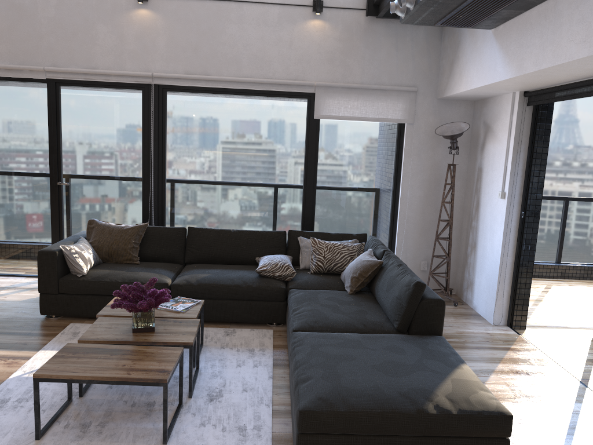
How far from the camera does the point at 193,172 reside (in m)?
5.37

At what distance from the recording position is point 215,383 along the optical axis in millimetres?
3237

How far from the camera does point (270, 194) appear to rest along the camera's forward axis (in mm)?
5437

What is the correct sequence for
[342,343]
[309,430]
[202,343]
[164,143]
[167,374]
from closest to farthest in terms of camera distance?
[309,430] < [167,374] < [342,343] < [202,343] < [164,143]

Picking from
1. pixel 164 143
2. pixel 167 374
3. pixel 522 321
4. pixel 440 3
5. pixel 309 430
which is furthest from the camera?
pixel 164 143

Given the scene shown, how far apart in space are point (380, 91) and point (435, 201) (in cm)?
129

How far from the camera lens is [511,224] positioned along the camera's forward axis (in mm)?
4489

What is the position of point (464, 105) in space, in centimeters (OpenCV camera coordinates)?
(173, -129, 528)

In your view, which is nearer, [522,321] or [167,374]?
[167,374]

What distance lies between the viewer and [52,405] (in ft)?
9.45

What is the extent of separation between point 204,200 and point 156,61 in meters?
1.45

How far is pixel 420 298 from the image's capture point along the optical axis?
10.9 feet

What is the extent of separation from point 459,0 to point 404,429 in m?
2.59

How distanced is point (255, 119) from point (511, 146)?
2475 mm

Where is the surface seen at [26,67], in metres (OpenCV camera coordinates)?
(-2.63, -1.59, 5.00)

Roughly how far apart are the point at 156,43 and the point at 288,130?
60.9 inches

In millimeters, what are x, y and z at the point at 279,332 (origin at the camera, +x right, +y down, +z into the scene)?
(-135, 833, 4201)

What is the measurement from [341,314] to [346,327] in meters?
0.18

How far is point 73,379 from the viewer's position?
2.50 m

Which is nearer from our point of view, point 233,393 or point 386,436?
point 386,436

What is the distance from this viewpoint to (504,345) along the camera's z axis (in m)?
4.16

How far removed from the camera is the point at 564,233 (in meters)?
6.67

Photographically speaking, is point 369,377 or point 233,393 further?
point 233,393
